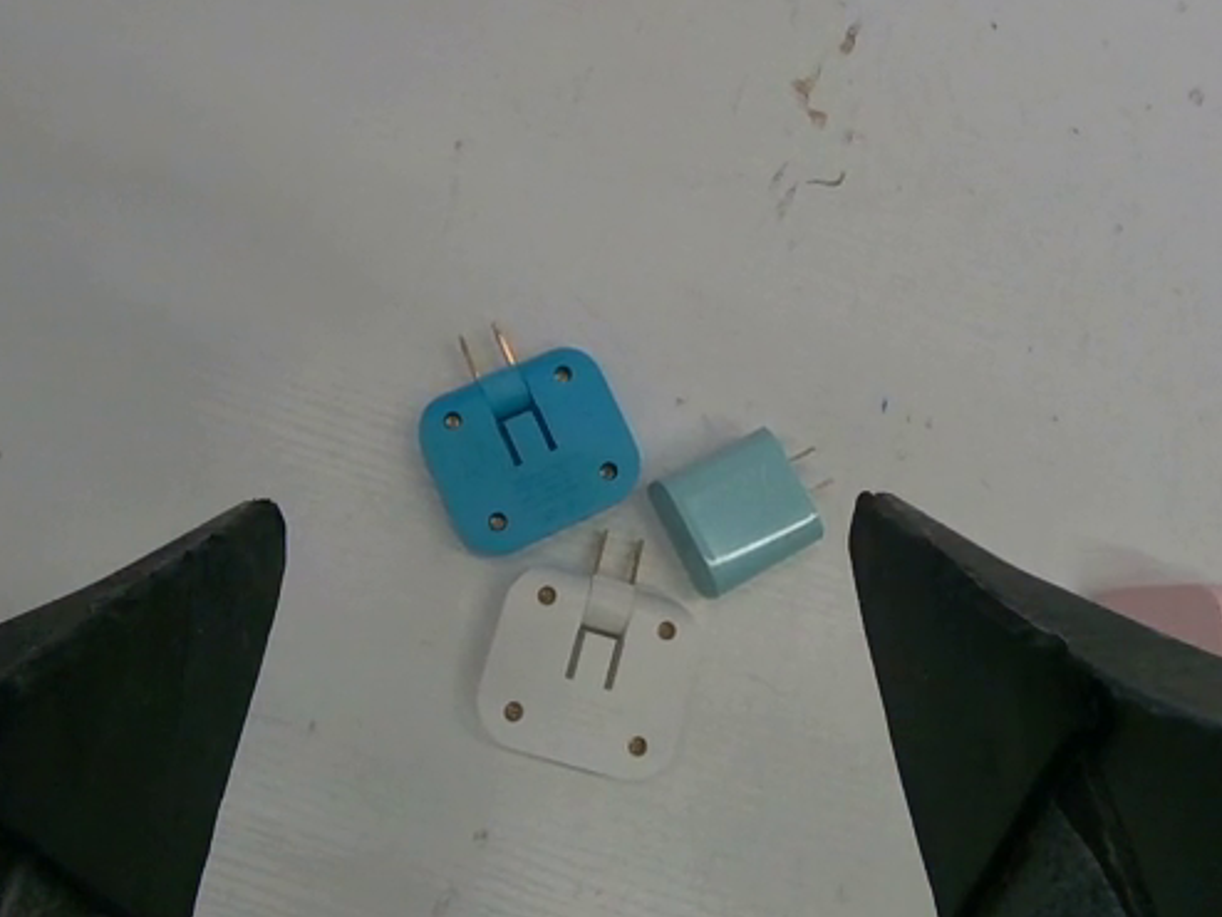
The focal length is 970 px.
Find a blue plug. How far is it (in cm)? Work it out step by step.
Pixel: (526, 447)
Edges: (432, 473), (609, 389)
Size in the image = √((609 − 432)² + (473 − 389)²) = 196 px
True size ≈ 6.3 cm
Distance = focal length × true size / size in the image = 970 × 6.3 / 196 = 31.2 cm
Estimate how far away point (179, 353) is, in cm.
31.8
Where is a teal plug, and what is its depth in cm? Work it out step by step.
Pixel: (737, 514)
Edges: (674, 544), (798, 482)
Size in the image = √((798 − 674)² + (544 − 482)²) = 139 px
True size ≈ 4.5 cm
Distance = focal length × true size / size in the image = 970 × 4.5 / 139 = 31.4 cm
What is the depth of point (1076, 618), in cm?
9.3
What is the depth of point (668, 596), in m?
0.322
